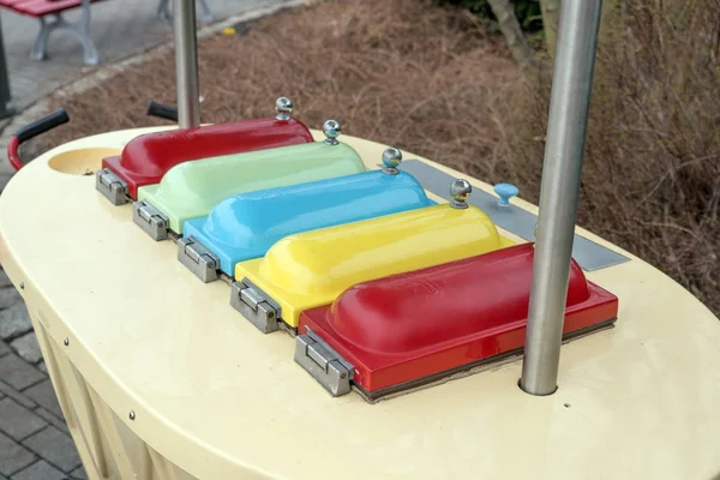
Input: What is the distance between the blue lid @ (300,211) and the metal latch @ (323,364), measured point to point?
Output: 1.0 ft
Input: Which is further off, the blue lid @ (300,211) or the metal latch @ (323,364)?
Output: the blue lid
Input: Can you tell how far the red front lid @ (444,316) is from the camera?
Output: 5.1 ft
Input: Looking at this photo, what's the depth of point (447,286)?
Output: 5.2 ft
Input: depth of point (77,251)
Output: 6.0 ft
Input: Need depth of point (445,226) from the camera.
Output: 5.8 ft
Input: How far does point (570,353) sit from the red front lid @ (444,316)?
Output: 0.6 ft
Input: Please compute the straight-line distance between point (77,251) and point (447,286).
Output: 1.8 ft
